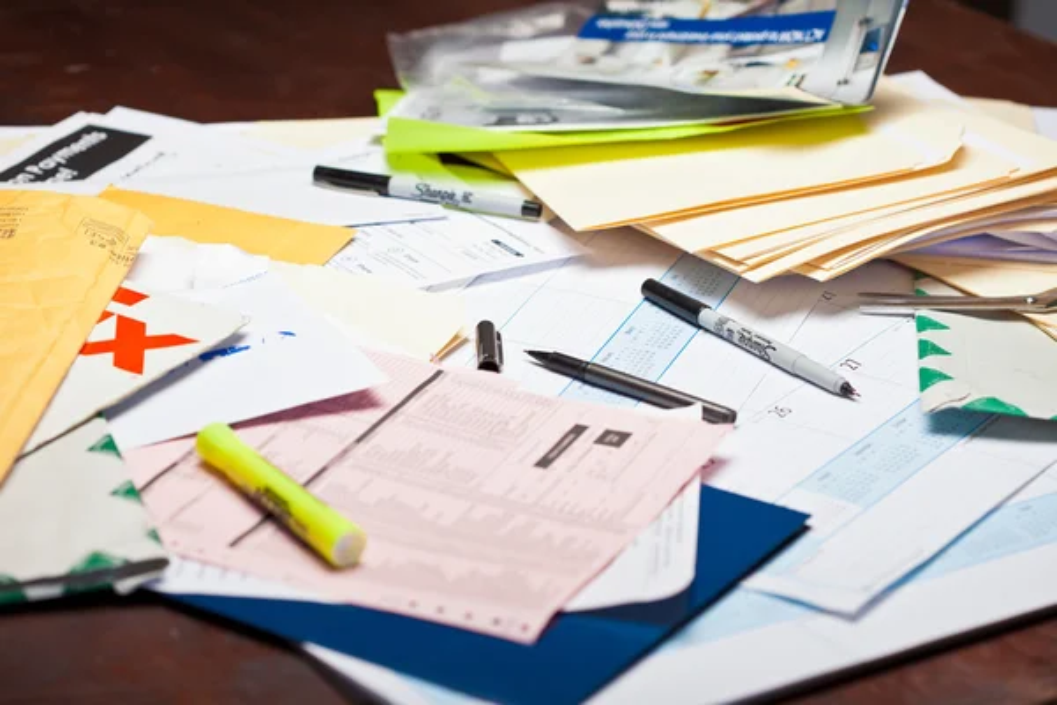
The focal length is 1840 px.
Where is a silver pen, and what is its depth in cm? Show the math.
Location: (746, 337)
Endpoints: (643, 286), (857, 395)
Size in pixels = √((857 - 643)² + (395 - 286)²) = 240 px
Physical size ≈ 12.3 cm
Distance = focal length × physical size / size in pixels = 1840 × 12.3 / 240 = 94.3 cm
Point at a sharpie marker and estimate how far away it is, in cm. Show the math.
Location: (428, 192)
Endpoints: (312, 171), (541, 210)
Size in pixels = √((541 - 312)² + (210 - 171)²) = 232 px
Physical size ≈ 13.6 cm
Distance = focal length × physical size / size in pixels = 1840 × 13.6 / 232 = 107.9 cm
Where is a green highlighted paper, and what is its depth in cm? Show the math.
Location: (545, 140)
Endpoints: (383, 140), (869, 108)
Size in pixels = √((869 - 383)² + (140 - 108)²) = 487 px
Physical size ≈ 29.1 cm
Distance = focal length × physical size / size in pixels = 1840 × 29.1 / 487 = 109.9 cm
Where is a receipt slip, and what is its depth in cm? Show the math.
Location: (444, 496)
Endpoints: (148, 506), (698, 474)
Size in pixels = √((698 - 148)² + (506 - 474)²) = 551 px
Physical size ≈ 24.5 cm
Distance = focal length × physical size / size in pixels = 1840 × 24.5 / 551 = 81.8 cm
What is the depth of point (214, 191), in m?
1.073
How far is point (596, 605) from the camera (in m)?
0.770
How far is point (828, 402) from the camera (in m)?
0.905
